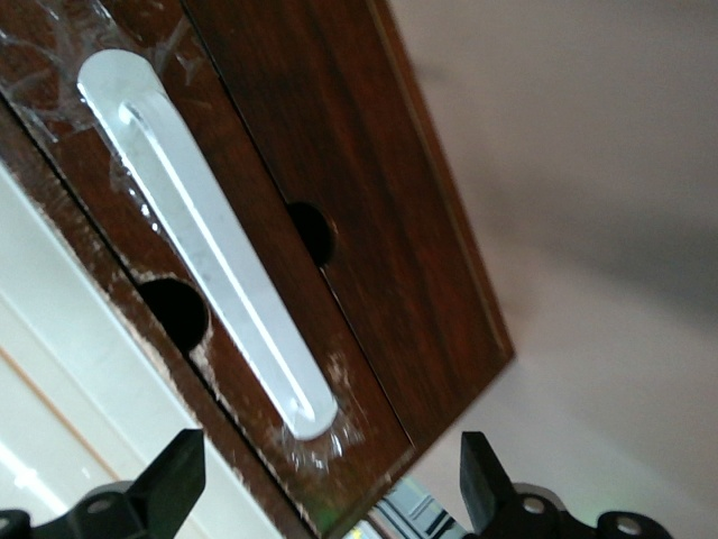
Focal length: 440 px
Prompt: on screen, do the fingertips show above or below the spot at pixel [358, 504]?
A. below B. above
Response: B. above

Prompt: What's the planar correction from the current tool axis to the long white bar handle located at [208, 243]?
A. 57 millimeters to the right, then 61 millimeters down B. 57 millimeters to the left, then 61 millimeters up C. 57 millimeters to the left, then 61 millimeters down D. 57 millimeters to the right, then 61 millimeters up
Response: B. 57 millimeters to the left, then 61 millimeters up

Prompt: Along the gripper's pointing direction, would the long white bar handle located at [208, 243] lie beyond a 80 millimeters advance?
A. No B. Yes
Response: A. No

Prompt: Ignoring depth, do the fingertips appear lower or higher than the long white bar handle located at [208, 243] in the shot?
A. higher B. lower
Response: B. lower

